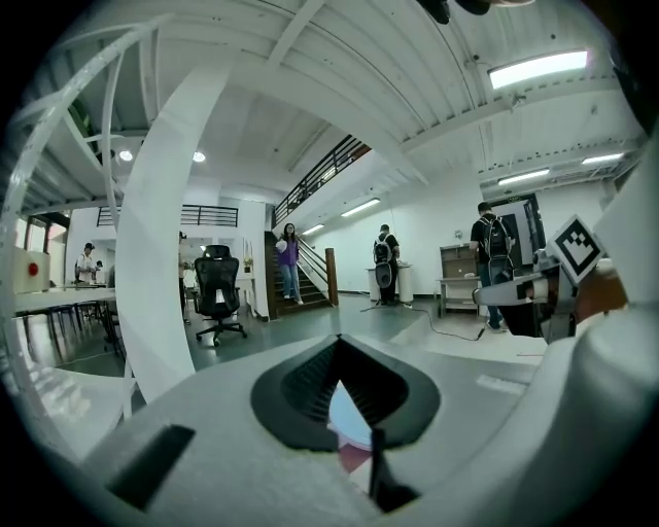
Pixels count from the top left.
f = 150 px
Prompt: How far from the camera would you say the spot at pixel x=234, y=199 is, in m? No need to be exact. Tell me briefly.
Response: Approximately 6.0 meters.

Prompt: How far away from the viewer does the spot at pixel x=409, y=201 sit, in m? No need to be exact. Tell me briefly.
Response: Around 3.2 meters.

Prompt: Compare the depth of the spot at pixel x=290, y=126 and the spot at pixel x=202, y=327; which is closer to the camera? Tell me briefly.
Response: That's the spot at pixel x=202, y=327.

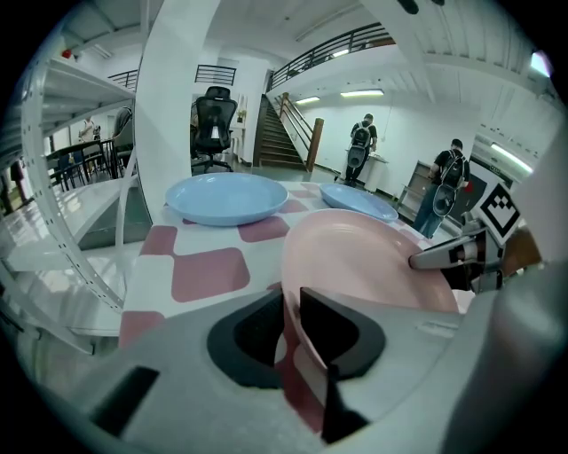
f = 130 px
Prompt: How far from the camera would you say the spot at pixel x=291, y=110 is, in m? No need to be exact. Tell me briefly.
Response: Approximately 3.6 meters.

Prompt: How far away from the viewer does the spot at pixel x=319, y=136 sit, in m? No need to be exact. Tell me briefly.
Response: Around 2.7 meters.

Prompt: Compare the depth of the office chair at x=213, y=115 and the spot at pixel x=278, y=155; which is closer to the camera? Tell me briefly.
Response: That's the office chair at x=213, y=115.

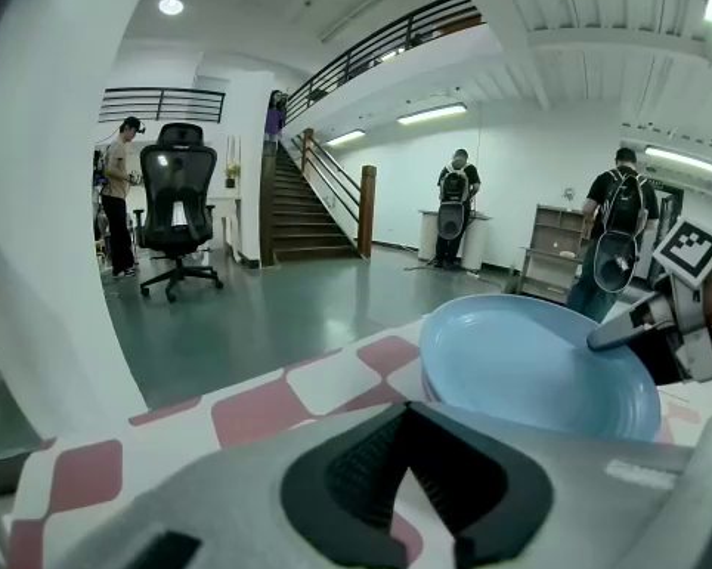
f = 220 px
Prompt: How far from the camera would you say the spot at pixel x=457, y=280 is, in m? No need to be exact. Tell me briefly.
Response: Approximately 2.3 meters.

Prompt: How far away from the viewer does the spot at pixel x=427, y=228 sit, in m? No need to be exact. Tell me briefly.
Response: Around 3.1 meters.

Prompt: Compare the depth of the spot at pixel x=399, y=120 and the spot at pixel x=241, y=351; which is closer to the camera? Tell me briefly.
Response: That's the spot at pixel x=241, y=351.

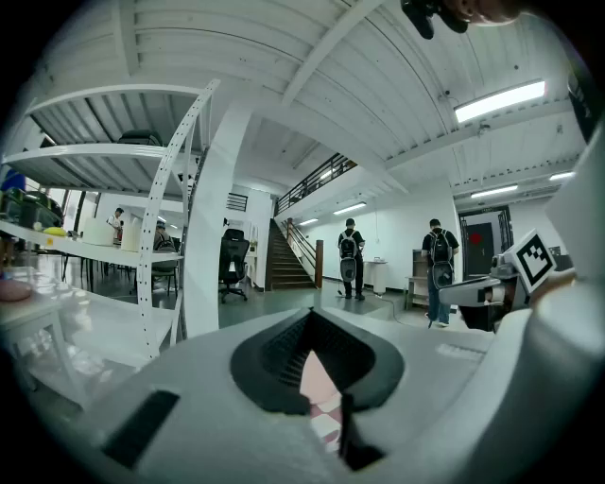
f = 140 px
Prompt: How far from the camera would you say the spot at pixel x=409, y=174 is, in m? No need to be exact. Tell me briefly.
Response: Approximately 2.5 meters.

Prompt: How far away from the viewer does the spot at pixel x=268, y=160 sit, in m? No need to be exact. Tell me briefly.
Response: Around 6.6 meters.

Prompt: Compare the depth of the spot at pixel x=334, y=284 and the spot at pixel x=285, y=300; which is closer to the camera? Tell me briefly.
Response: That's the spot at pixel x=285, y=300.

